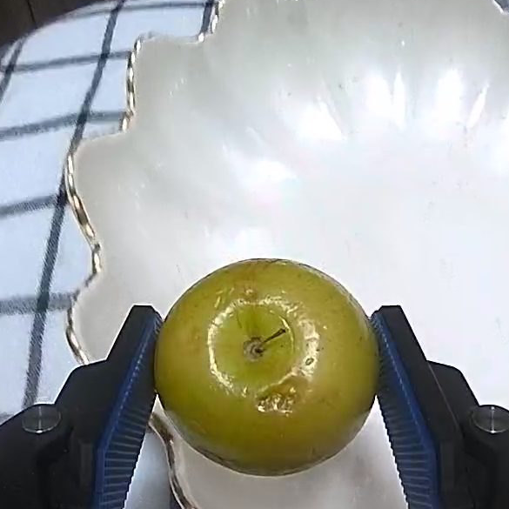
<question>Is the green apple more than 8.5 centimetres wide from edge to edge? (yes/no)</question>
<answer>No</answer>
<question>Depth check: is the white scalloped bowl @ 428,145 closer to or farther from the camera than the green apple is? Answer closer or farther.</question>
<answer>Farther</answer>
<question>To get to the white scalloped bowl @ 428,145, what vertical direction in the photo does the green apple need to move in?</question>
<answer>Up</answer>
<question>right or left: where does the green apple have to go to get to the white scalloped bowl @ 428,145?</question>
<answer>Right</answer>
